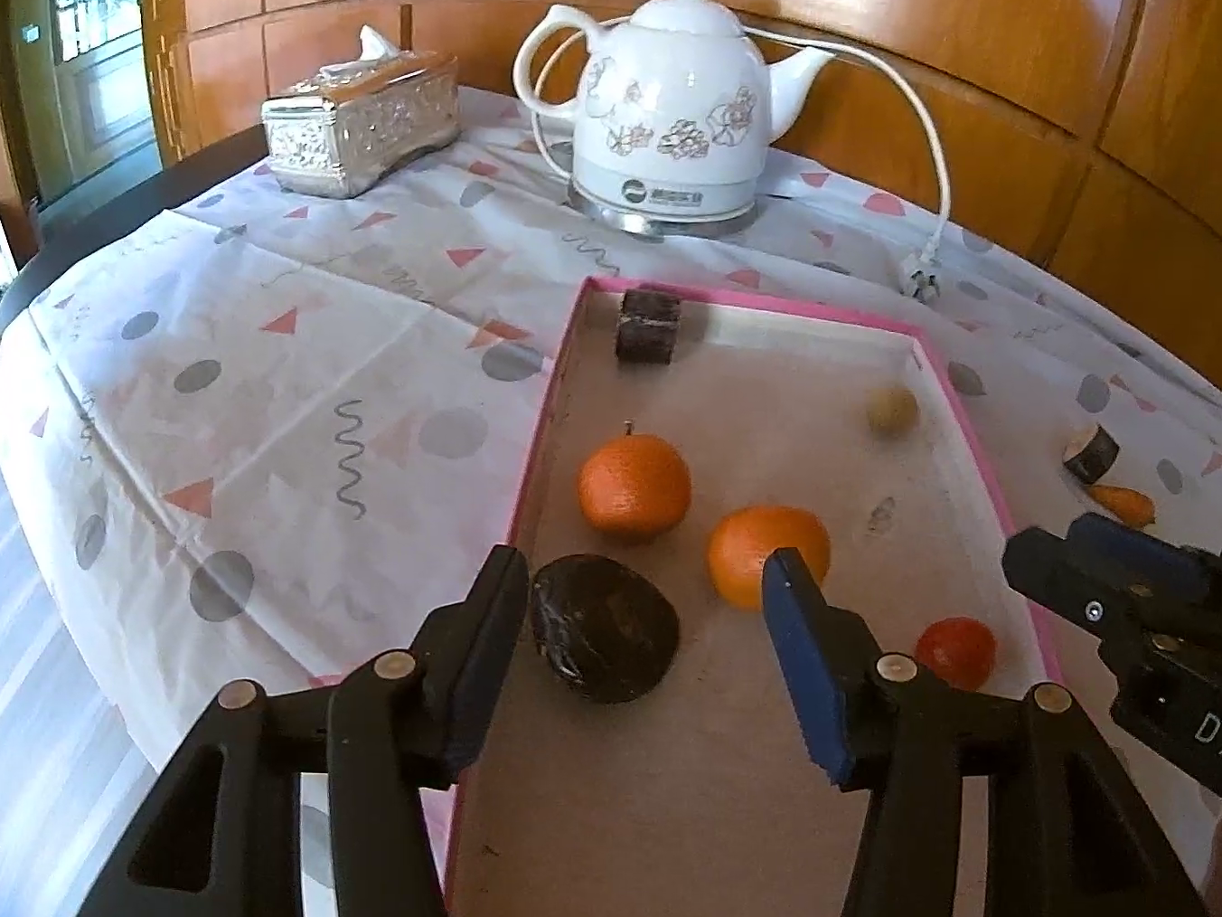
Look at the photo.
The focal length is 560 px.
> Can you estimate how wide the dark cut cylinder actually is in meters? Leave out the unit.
0.028
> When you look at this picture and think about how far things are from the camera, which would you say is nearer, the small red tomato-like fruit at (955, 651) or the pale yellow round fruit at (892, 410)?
small red tomato-like fruit
